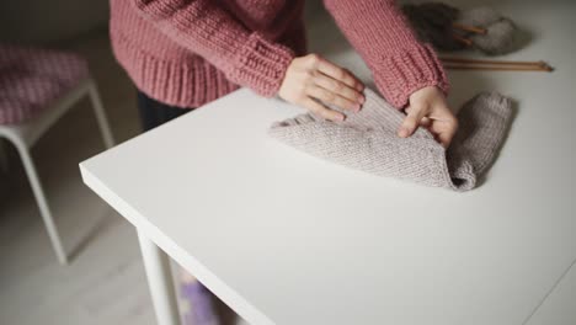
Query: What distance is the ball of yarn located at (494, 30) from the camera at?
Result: 154 cm
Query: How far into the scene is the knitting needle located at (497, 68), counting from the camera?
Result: 150 cm
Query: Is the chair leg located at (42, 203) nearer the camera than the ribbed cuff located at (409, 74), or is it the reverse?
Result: the ribbed cuff
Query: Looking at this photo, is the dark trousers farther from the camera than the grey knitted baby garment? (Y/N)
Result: Y
